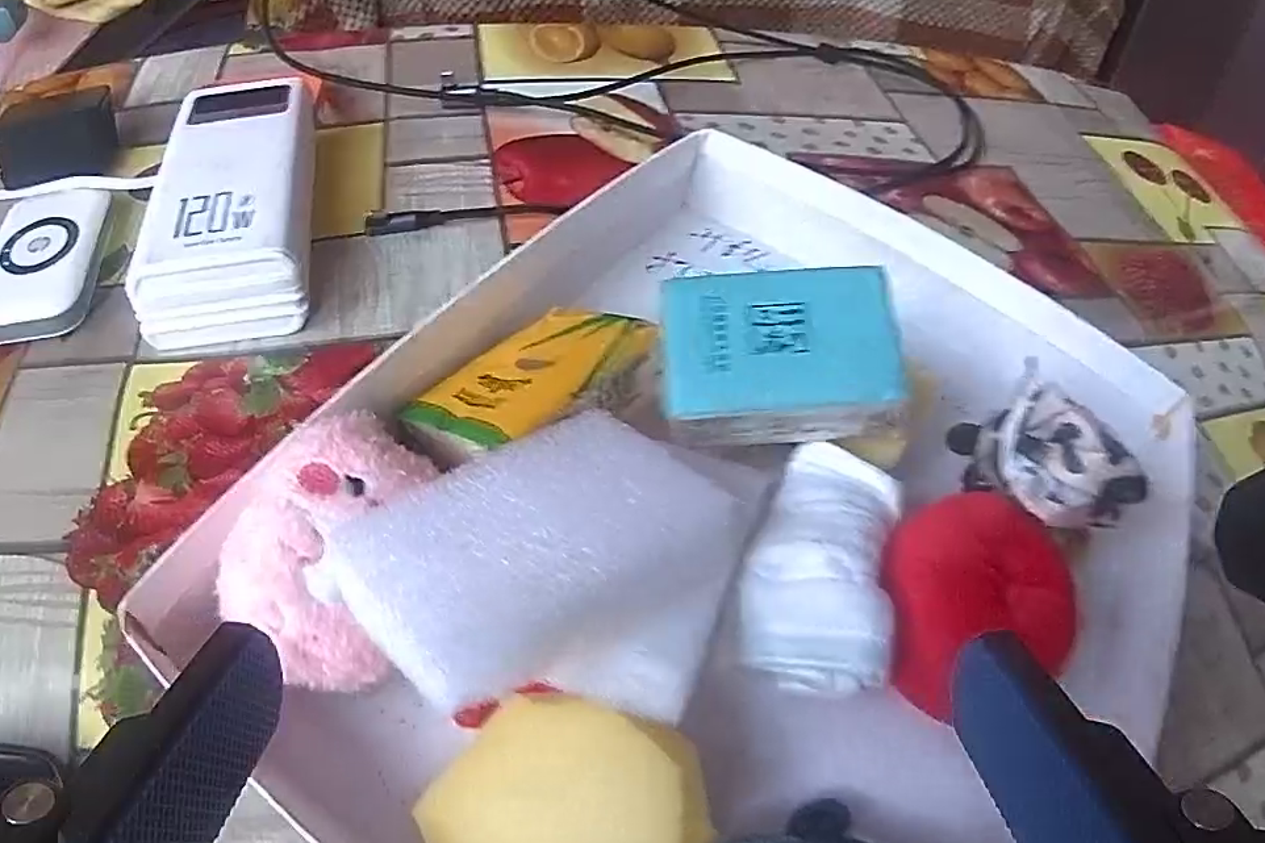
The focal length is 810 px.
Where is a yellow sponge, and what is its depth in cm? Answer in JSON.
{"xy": [563, 830], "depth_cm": 16.8}
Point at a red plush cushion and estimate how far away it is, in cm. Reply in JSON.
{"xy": [965, 568], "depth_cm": 20.3}
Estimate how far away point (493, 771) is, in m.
0.17
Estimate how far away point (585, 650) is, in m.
0.18
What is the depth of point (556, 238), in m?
0.29
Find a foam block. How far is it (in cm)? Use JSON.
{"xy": [548, 539], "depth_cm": 18.6}
